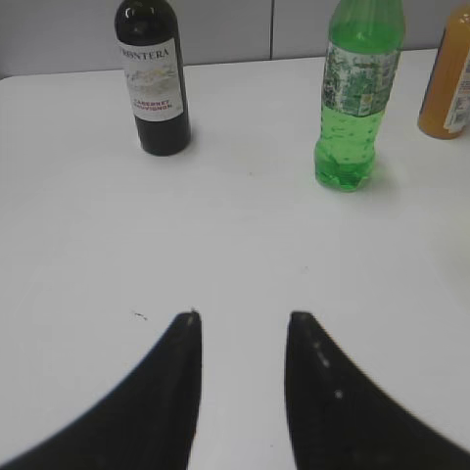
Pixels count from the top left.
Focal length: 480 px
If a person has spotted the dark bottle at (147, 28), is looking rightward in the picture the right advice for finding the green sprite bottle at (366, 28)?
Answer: yes
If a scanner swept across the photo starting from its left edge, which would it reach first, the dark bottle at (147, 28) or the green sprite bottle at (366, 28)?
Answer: the dark bottle
